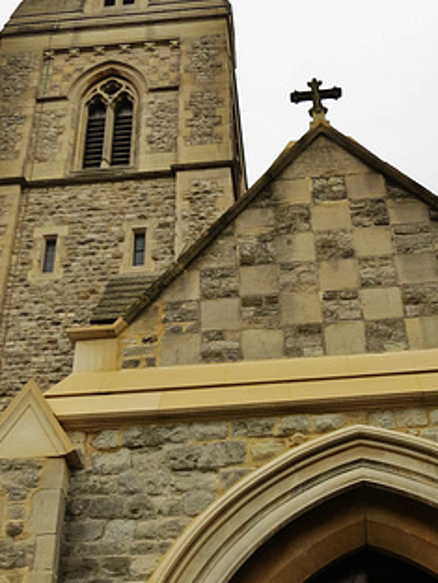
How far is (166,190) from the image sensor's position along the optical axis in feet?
58.8

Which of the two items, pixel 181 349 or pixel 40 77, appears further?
pixel 40 77

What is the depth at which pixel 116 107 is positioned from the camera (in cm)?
2056

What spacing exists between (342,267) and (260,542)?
7.61ft

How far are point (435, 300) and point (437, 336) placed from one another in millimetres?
317

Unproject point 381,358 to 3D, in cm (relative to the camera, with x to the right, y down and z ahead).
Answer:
(116, 48, 576)

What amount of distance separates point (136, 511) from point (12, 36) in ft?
64.1

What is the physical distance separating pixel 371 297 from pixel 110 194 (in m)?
12.6

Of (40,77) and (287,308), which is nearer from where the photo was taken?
(287,308)

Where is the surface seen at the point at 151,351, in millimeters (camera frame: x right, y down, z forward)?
(-504, 454, 6128)

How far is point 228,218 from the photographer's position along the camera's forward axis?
22.0 feet

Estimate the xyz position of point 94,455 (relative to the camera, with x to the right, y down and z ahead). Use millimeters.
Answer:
(-863, 1132, 5545)

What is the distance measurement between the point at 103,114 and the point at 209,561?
16.9 m

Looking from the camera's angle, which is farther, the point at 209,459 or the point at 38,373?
the point at 38,373

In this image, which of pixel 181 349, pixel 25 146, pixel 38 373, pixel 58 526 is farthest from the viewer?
pixel 25 146

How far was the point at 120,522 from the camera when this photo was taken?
5.21 m

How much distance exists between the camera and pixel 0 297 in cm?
1651

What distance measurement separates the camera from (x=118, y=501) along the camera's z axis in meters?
5.30

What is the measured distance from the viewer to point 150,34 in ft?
71.7

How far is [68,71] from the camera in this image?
837 inches

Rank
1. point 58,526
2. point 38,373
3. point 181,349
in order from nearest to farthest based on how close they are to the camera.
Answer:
point 58,526
point 181,349
point 38,373

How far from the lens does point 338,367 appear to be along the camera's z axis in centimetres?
572

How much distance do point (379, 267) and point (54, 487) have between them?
2.94 m
